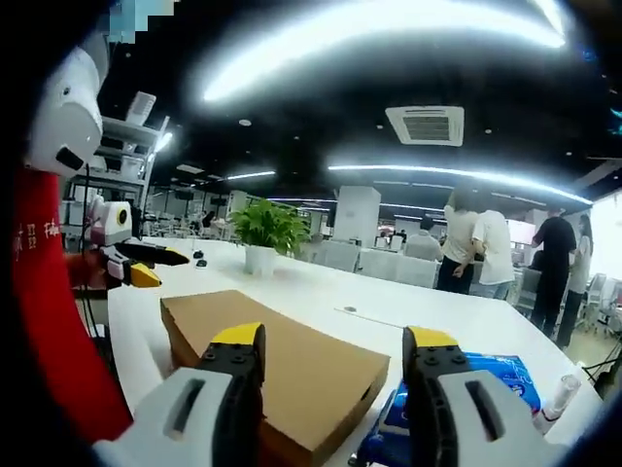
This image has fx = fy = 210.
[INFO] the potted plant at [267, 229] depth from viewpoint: 79.9 centimetres
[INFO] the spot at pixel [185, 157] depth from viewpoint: 394.2 centimetres
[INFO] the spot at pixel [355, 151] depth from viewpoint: 347.0 centimetres
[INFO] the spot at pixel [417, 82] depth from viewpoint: 151.3 centimetres
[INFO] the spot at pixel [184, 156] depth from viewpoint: 388.1 centimetres
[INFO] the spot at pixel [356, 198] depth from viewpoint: 559.2 centimetres
